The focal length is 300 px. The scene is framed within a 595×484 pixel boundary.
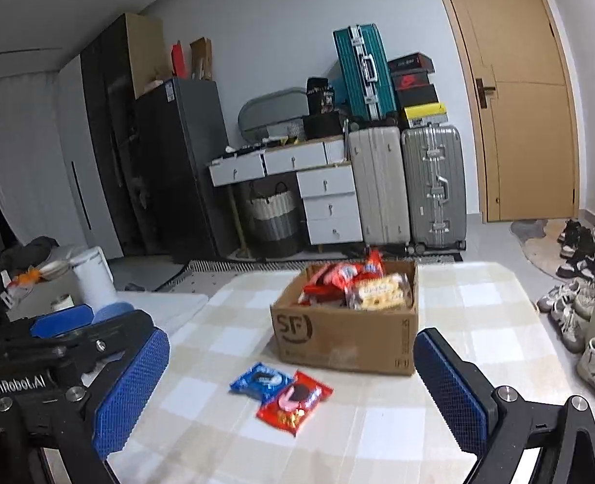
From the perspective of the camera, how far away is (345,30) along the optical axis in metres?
1.57

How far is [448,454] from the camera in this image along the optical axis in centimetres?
24.8

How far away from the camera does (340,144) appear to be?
188.9 centimetres

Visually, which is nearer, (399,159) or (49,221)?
(399,159)

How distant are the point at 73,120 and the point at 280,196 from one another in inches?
114.66

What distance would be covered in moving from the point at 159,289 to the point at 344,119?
6.149ft

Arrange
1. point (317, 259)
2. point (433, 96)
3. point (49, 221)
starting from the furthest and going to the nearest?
point (49, 221)
point (317, 259)
point (433, 96)

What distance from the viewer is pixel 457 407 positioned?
7.7 cm

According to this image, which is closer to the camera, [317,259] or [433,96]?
[433,96]

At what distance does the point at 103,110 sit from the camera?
2.50 metres

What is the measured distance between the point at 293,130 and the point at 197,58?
1.35 metres

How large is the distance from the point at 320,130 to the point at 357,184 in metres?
0.45

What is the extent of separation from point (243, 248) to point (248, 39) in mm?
1946

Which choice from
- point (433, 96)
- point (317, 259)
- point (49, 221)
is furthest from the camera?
point (49, 221)

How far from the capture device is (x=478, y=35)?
163.7 cm

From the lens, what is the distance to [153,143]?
93.15 inches

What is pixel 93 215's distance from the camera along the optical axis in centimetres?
308.1

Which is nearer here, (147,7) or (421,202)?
(421,202)

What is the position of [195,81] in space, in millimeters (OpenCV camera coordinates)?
(-903, -1426, 2271)

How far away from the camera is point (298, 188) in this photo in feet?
7.06

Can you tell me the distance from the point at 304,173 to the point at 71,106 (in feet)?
10.34

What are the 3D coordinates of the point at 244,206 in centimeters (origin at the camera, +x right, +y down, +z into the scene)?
(-44.0, -29.7, 243.2)

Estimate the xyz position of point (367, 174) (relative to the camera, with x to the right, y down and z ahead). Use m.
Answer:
(0.448, -0.428, 1.845)
